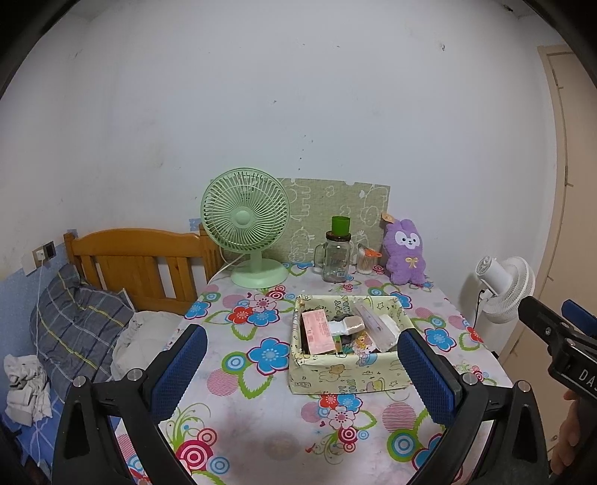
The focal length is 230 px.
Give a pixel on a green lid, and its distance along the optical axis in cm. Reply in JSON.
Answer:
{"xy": [340, 225], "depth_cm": 61.7}

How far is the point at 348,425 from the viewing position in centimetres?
26.5

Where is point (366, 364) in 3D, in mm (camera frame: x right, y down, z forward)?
(89, 141, 281)

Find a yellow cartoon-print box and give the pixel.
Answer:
(349, 352)

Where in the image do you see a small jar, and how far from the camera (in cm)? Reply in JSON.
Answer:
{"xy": [366, 259], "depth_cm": 70.2}

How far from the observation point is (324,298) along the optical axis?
414 millimetres

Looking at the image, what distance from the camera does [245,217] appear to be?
501 mm

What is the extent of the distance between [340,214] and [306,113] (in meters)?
0.349

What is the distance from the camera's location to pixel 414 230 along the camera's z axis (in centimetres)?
69.9

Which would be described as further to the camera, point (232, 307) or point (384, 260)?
point (384, 260)

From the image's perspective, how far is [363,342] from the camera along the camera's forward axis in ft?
1.144

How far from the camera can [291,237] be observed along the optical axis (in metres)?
0.768

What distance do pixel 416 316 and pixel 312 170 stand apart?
52.0 centimetres

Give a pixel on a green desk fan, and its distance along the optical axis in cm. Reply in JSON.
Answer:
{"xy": [246, 227], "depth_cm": 51.7}

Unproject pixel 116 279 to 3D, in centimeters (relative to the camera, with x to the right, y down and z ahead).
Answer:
(-84.6, 8.7, 80.1)

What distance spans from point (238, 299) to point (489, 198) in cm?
101.4

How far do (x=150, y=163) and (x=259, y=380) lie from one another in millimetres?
792

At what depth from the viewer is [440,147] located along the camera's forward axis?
0.630 metres

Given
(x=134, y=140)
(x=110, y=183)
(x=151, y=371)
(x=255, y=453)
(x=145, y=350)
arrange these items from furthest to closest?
1. (x=110, y=183)
2. (x=134, y=140)
3. (x=145, y=350)
4. (x=255, y=453)
5. (x=151, y=371)

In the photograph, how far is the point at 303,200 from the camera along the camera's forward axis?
72.0 cm

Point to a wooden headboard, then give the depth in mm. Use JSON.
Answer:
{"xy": [138, 261], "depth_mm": 767}

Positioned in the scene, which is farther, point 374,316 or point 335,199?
point 335,199

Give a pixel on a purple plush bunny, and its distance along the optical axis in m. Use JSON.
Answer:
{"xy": [405, 257], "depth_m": 0.650}
